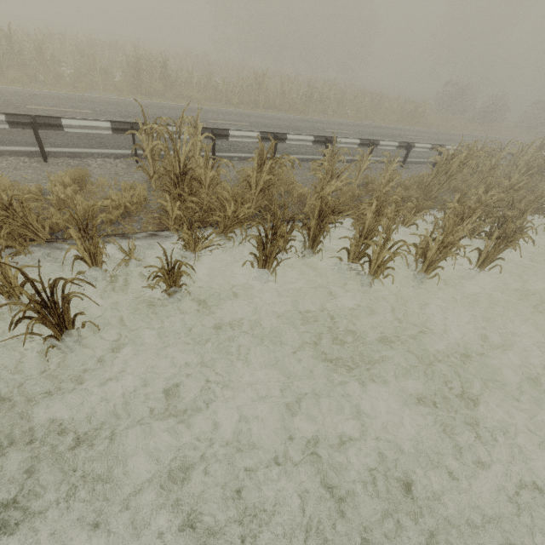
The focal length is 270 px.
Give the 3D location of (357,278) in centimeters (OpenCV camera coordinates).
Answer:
(195, 15, 629)

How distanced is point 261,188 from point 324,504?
4.97 m

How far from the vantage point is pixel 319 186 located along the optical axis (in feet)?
19.8

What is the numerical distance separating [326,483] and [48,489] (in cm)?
292

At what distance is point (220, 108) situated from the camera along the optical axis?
14.1 meters

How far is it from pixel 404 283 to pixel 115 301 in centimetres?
611

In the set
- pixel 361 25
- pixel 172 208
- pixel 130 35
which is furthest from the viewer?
pixel 130 35

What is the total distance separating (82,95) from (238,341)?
13.2 metres

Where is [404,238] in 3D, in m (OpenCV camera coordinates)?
(3.92, -1.03, 8.12)

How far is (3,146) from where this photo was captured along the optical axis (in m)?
6.48

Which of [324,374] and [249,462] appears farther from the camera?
[324,374]

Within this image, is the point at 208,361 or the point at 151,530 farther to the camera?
the point at 208,361

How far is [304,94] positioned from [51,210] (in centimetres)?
1881

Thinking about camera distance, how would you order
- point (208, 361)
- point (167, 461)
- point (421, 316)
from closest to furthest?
1. point (167, 461)
2. point (208, 361)
3. point (421, 316)

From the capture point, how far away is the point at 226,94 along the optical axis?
15.8 meters

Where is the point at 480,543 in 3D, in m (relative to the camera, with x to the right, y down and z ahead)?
(2.25, 2.94, 2.95)

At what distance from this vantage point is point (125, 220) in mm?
5352

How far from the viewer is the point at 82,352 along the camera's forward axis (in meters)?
3.79

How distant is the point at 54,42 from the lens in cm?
1698

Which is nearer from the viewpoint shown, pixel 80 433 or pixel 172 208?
pixel 80 433

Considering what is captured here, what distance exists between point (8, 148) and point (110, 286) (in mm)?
4869

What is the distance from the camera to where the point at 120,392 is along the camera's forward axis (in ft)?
11.7

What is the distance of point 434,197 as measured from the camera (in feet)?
30.1
